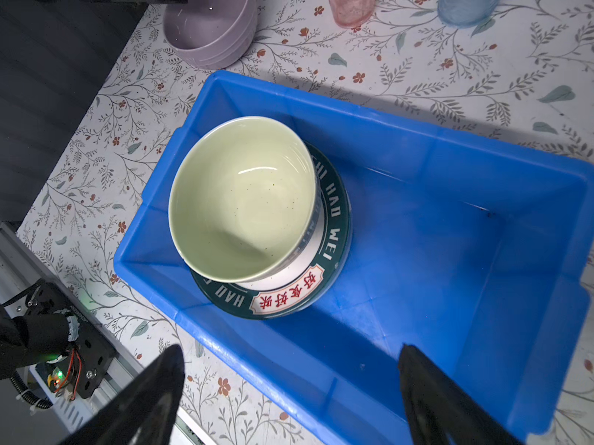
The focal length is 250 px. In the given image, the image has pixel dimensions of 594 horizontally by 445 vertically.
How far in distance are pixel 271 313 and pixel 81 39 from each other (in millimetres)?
643

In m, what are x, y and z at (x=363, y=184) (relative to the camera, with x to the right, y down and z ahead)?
(0.080, -0.044, 0.304)

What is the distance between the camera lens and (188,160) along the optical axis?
259 mm

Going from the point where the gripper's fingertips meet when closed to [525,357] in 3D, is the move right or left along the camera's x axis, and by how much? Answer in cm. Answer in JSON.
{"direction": "right", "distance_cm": 14.7}

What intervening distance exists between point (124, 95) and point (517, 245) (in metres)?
0.637

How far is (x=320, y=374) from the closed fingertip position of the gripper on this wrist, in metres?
0.179

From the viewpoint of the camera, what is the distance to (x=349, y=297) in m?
0.281

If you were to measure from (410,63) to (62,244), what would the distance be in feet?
2.035

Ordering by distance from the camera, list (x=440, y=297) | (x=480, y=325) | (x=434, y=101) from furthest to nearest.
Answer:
1. (x=434, y=101)
2. (x=440, y=297)
3. (x=480, y=325)

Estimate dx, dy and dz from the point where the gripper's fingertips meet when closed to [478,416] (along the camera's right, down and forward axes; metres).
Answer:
(0.047, -0.004, -0.032)

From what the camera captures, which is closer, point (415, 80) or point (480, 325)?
point (480, 325)

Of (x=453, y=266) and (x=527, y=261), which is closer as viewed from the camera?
(x=527, y=261)

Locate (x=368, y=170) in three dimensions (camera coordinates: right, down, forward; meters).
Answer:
(0.087, -0.060, 0.305)

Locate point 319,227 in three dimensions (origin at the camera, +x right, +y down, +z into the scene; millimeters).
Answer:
(24, 5, 278)

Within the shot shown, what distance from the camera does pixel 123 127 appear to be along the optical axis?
0.457 metres

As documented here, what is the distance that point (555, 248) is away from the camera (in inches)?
6.89

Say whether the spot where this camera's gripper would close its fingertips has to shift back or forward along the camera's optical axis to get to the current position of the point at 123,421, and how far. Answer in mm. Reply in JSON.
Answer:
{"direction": "back", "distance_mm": 35}

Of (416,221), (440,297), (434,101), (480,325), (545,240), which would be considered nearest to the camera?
(545,240)

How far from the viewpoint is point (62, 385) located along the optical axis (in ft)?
1.171

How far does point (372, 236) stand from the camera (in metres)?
0.288

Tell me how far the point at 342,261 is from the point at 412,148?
0.121 metres

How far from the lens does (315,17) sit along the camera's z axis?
15.24 inches

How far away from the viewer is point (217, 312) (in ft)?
0.871

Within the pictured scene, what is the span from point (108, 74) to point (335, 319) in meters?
0.623

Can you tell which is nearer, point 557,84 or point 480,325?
point 480,325

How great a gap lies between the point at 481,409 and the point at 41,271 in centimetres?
62.5

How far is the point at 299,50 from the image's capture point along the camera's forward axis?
0.382 metres
